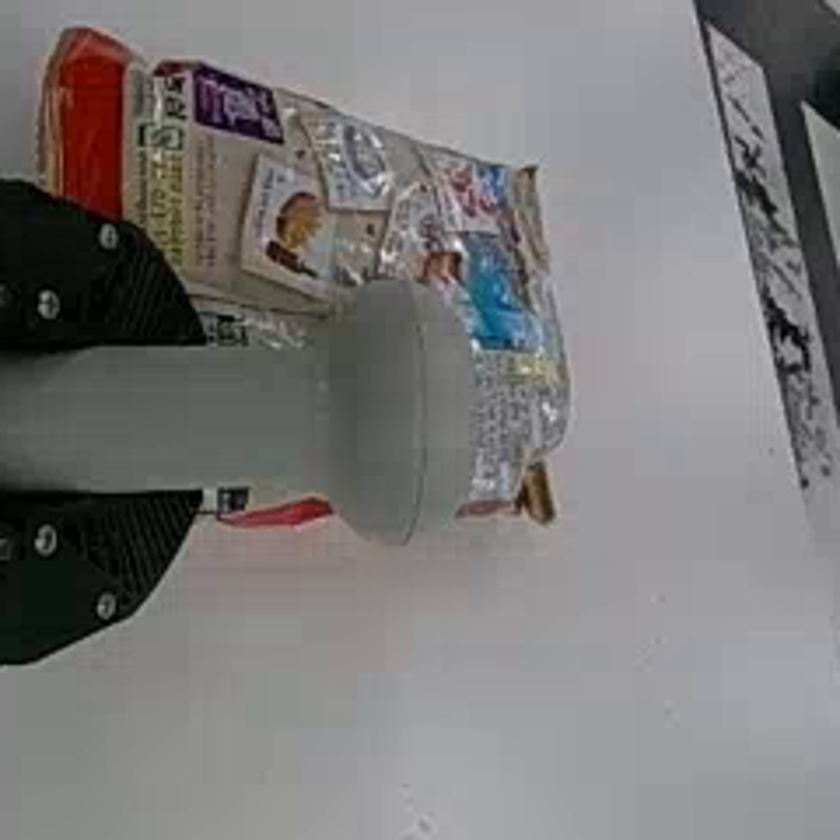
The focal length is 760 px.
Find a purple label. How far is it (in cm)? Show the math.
Pixel: (232, 103)
Edge pixels: (199, 95), (277, 114)
Span in the image = sqrt((277 - 199)^2 + (114 - 95)^2) = 80 px
Physical span ≈ 2.5 cm
Depth = focal length * physical span / span in the image = 760 * 2.5 / 80 = 23.8 cm
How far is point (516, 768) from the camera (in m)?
0.316
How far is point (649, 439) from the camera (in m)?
0.440
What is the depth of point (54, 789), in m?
0.206
